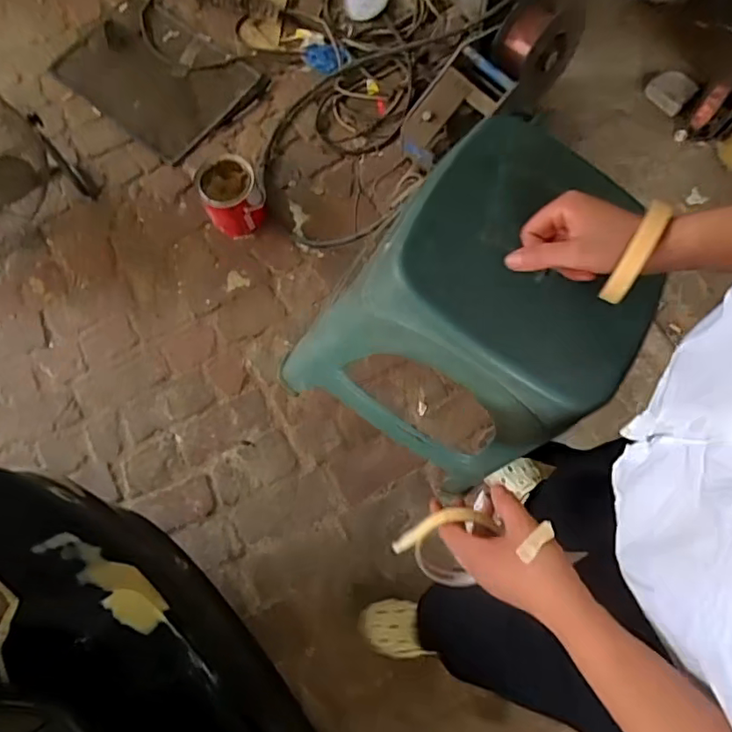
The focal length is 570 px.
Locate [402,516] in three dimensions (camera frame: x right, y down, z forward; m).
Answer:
(0.088, 0.362, 1.373)

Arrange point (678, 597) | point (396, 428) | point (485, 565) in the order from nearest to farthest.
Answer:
point (678, 597) < point (485, 565) < point (396, 428)

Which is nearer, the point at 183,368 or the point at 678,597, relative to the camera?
the point at 678,597

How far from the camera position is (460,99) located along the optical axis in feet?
4.415

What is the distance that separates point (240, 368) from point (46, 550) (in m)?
0.805

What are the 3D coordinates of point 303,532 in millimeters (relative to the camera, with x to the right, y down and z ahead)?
(-150, 397, 1362)

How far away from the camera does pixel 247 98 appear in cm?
168.1

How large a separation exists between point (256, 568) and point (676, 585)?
3.842ft

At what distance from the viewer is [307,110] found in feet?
5.452

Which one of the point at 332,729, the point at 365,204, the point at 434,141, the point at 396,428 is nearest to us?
the point at 396,428

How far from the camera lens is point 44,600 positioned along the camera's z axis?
66.8cm

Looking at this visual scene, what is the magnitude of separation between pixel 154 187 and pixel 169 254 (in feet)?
0.658

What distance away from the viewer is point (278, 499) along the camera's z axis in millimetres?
1391

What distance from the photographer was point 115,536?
0.843m

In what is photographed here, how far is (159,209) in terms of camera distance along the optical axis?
62.36 inches

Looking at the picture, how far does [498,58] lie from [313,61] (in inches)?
24.09

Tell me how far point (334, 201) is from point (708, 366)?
52.45 inches

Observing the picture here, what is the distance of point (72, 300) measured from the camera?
4.922 feet

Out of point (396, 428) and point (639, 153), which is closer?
point (396, 428)

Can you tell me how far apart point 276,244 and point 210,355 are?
36.5cm

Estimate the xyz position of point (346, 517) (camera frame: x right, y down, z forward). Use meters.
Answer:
(-0.047, 0.364, 1.370)

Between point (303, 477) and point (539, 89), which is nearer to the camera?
point (303, 477)

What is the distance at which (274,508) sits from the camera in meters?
1.388
